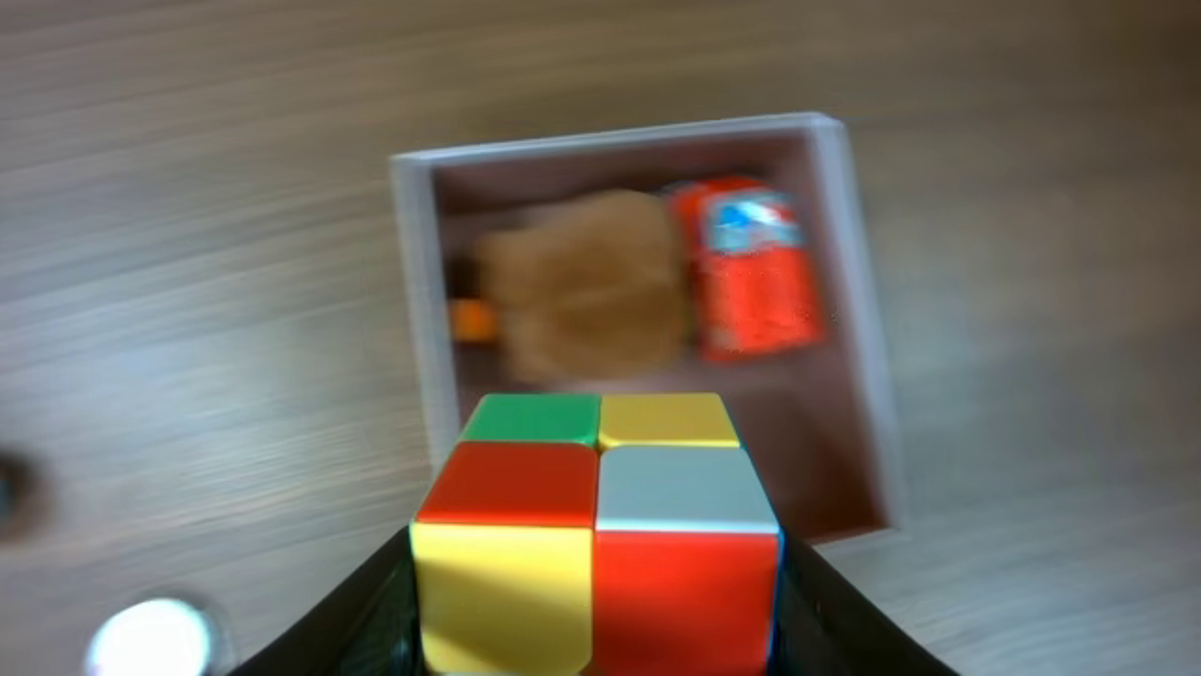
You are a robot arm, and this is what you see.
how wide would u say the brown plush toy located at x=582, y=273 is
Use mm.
About 90 mm.
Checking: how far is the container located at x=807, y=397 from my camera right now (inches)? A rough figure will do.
About 14 in.
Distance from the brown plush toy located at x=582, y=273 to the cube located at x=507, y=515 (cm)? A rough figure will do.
About 20 cm.
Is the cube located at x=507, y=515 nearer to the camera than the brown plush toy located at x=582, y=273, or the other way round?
The cube.
